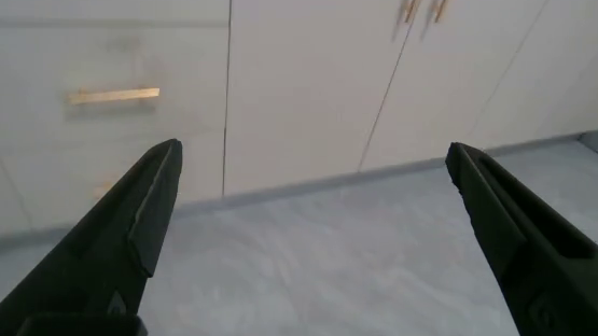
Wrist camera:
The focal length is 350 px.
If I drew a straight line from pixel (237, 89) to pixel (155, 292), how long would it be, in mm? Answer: 508 mm
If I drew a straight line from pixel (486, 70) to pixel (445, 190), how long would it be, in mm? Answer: 420 mm
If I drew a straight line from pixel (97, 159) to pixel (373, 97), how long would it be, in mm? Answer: 693 mm
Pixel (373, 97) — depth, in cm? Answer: 96.3 cm
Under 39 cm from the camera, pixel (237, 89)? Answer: no
